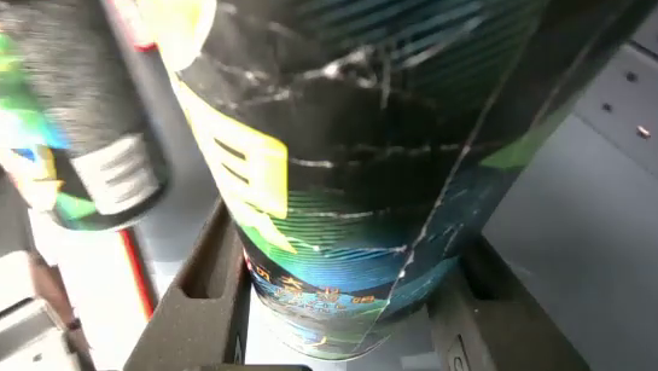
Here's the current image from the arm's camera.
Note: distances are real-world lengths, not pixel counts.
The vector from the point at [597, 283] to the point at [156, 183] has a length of 0.221 metres.
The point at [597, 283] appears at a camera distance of 0.209 metres.
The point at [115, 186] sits 0.149 metres from the camera.
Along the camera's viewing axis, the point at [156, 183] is 0.162 metres out.
